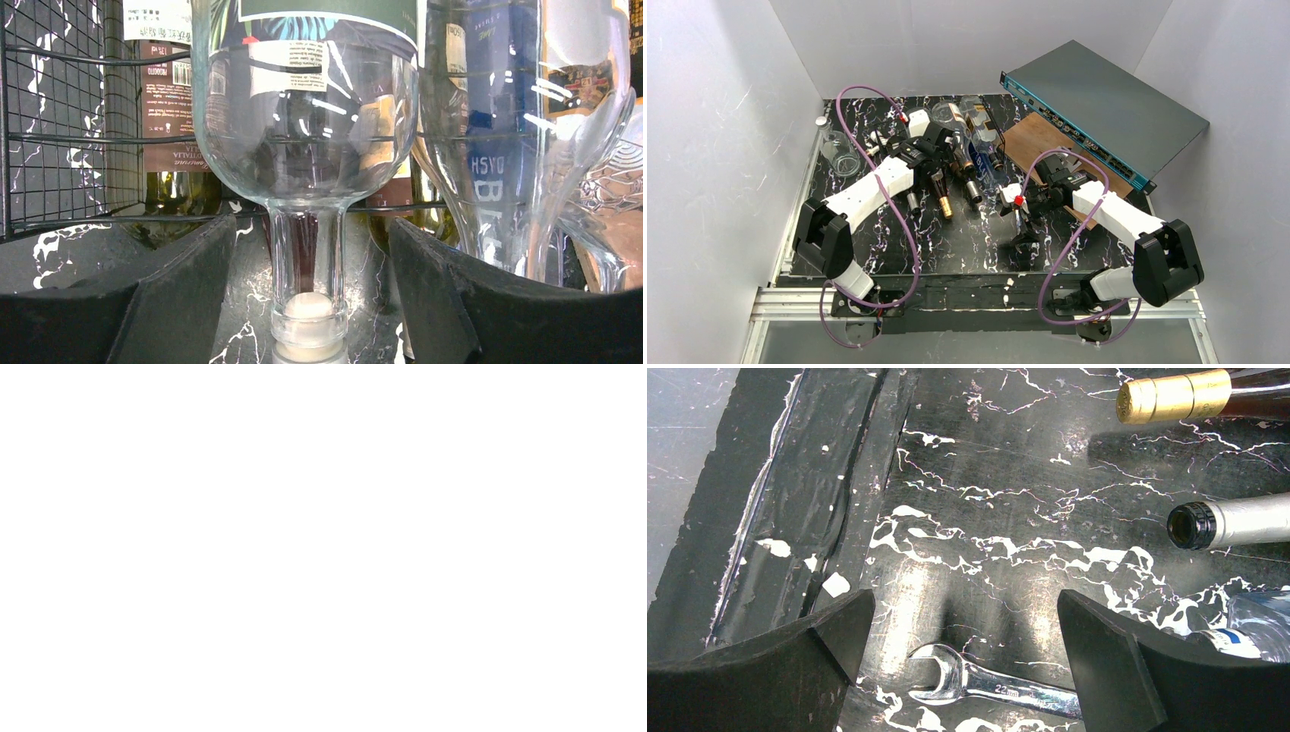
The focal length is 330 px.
the silver open-end spanner @ (1004, 686) offset left or right - Right: 2.7 cm
